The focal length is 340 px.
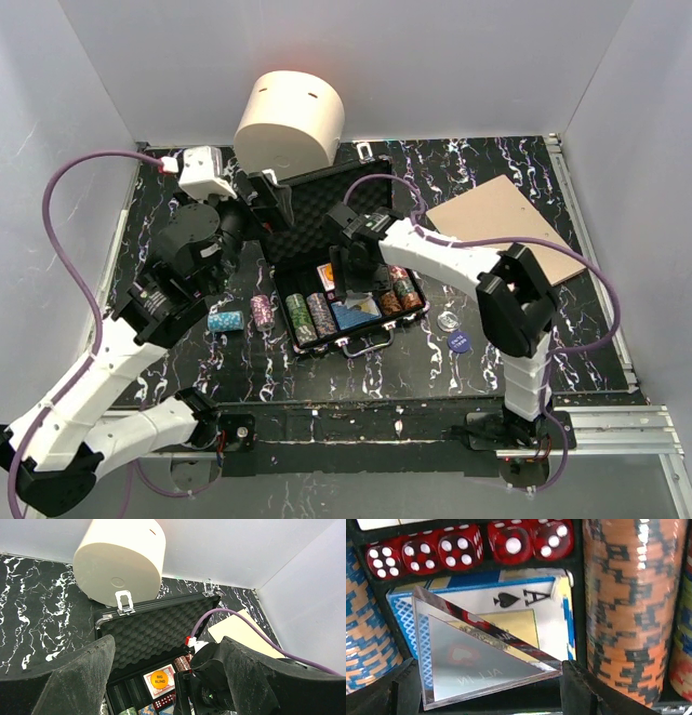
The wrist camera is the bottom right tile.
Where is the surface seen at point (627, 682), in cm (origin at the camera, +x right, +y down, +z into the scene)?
(5.3, 3.2, 16.4)

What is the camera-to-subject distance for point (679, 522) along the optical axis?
0.123m

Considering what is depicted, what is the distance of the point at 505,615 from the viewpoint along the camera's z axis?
0.166 m

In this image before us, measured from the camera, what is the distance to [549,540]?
14.5 centimetres

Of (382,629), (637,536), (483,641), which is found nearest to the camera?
(637,536)

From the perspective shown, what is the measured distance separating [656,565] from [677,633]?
0.172 feet

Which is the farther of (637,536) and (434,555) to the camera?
(434,555)

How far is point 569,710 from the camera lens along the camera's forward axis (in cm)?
12.9

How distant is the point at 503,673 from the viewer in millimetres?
149

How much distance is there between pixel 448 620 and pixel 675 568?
95 millimetres

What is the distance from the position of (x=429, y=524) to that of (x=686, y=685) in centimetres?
15.0

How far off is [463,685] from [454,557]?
0.059 m

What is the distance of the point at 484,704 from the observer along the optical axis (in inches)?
7.69

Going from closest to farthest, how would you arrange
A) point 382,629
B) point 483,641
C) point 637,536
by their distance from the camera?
point 637,536
point 483,641
point 382,629

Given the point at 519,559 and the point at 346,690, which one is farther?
the point at 346,690

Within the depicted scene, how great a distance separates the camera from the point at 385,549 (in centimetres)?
15.0

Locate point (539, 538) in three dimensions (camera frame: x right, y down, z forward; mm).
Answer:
(9, -34, 145)

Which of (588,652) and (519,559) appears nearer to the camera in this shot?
(519,559)

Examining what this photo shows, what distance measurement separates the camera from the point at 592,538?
13.3 centimetres

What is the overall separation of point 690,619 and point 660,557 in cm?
4.4

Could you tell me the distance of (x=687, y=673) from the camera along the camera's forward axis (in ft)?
0.555

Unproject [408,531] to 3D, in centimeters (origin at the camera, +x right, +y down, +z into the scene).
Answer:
(-5.1, -3.9, 15.3)
